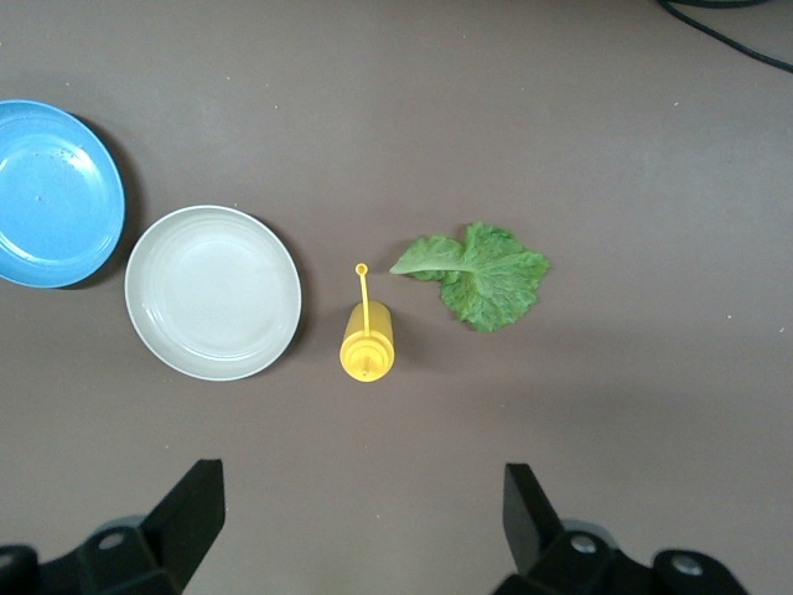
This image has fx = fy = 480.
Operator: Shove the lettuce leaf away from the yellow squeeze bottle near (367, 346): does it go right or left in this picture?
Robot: Right
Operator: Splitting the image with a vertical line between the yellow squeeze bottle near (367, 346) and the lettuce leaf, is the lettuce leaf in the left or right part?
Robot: Right
